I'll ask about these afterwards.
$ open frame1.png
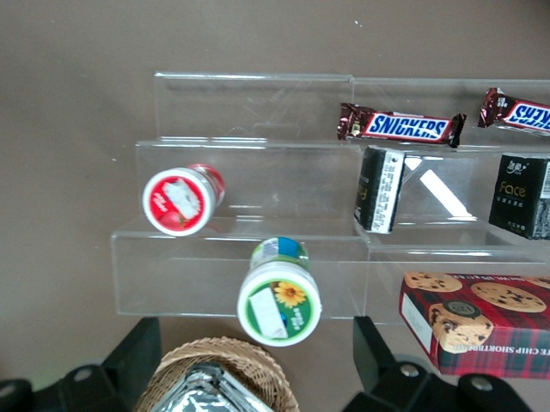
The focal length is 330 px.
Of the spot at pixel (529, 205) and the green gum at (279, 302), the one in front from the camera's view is the green gum at (279, 302).
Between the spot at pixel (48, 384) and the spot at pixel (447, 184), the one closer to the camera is the spot at pixel (447, 184).
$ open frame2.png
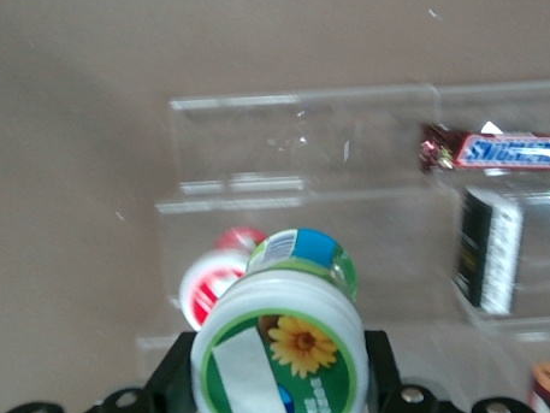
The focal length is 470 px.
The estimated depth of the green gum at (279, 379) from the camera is 5.2 inches.
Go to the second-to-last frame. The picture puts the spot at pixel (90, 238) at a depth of 17.6 inches.
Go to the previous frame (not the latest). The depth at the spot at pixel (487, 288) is 10.4 inches.
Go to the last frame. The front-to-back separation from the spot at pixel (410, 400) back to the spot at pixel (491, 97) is 11.9 inches.
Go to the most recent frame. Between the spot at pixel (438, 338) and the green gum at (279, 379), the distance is 14.4 inches.
